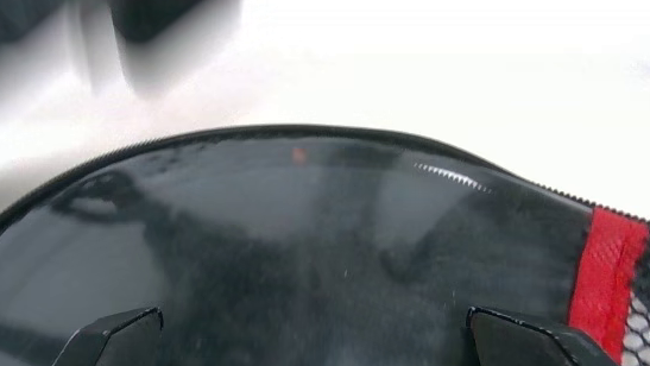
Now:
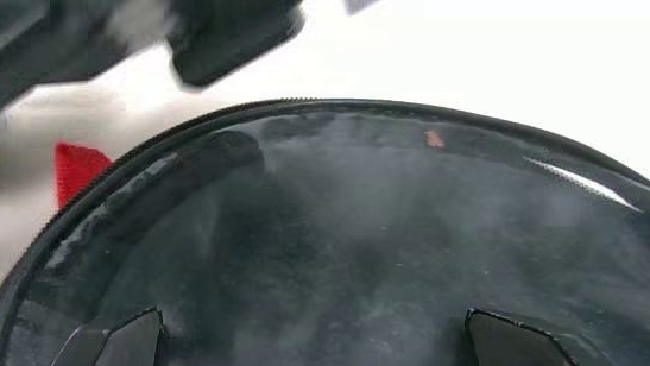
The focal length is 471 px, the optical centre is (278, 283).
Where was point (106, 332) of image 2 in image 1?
on the gripper
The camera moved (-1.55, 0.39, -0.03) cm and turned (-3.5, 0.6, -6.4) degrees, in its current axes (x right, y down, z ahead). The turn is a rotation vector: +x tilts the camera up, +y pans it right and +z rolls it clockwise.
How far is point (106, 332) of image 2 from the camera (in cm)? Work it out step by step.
In image 1: it moves with the camera, so can't triangulate
Depth ≈ 7.7 cm
